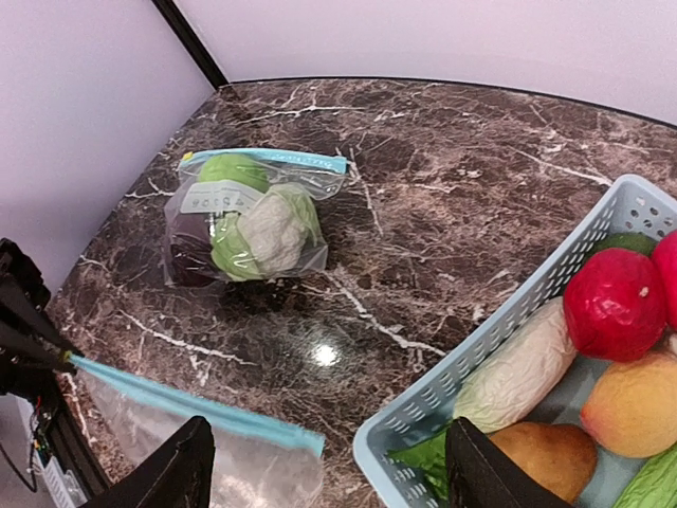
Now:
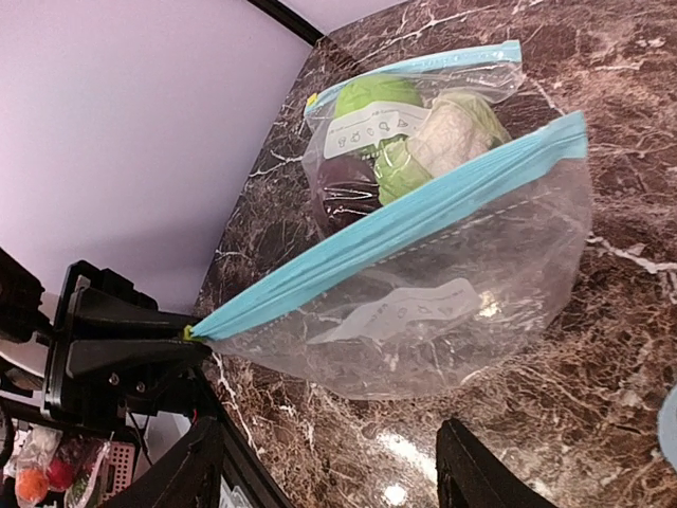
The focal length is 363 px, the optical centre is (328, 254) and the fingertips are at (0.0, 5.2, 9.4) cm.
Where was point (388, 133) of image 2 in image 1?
[228, 207]
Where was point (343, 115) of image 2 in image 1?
[202, 182]
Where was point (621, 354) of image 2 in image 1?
[368, 400]
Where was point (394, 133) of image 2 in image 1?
[231, 209]
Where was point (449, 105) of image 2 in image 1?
[276, 196]
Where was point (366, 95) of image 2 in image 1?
[223, 172]
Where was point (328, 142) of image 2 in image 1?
[186, 199]
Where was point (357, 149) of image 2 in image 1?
[203, 212]
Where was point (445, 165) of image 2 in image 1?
[261, 240]
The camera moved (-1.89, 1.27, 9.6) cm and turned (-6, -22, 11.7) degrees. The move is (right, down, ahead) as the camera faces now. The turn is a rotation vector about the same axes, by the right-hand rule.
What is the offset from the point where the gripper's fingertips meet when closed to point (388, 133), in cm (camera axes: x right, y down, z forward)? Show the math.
Same point in image 1: (228, 207)
Lens distortion: too large to triangulate
Depth by eye ≈ 24.7 cm
Right of the camera ≈ 4.3 cm
Down from the camera ≈ -8.6 cm
From the fingertips = (right, down, depth) - fingertips = (4.3, -8.6, 24.7) - (0.0, 5.2, 9.4) = (4.3, -13.8, 15.3) cm
Would the fingertips close on that exact spot? no
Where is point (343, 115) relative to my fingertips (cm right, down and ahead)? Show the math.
Same point in image 1: (202, 182)
Lens distortion: too large to triangulate
Depth by eye ≈ 28.3 cm
Right of the camera ≈ 1.2 cm
Down from the camera ≈ -11.4 cm
From the fingertips = (right, down, depth) - fingertips = (1.2, -11.4, 28.3) - (0.0, 5.2, 9.4) = (1.2, -16.6, 18.9) cm
Would the fingertips close on that exact spot? no
